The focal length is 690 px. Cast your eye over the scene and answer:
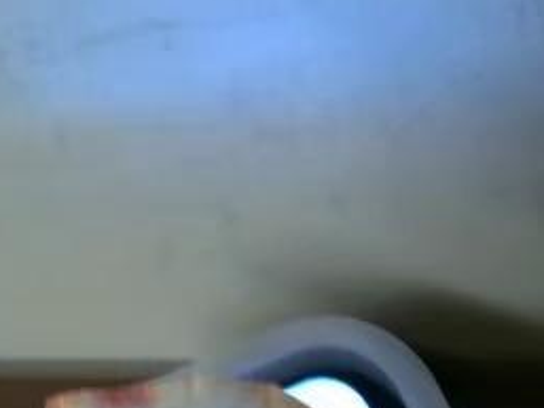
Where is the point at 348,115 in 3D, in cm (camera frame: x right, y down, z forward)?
(1.3, -1.6, 12.6)

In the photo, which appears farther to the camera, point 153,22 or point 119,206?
point 119,206

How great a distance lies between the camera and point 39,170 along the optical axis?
0.150 metres

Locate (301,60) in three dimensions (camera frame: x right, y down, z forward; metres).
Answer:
(0.005, -0.024, 0.118)

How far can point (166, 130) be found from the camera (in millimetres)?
135

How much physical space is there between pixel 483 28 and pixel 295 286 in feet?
0.269

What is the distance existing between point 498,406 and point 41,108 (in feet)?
0.497

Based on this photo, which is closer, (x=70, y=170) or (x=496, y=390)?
(x=70, y=170)

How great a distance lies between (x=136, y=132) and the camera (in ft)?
0.450

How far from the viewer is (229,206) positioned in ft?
0.495

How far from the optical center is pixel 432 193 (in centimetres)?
13.9

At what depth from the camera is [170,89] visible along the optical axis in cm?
12.7

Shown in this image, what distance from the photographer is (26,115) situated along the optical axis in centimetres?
13.8

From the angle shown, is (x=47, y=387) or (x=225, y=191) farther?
(x=47, y=387)

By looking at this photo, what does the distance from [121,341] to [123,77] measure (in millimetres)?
109

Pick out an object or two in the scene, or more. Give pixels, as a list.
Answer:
- white barcode scanner [399,379]

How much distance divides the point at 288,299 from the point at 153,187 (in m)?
0.049

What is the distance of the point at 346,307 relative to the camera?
175 mm
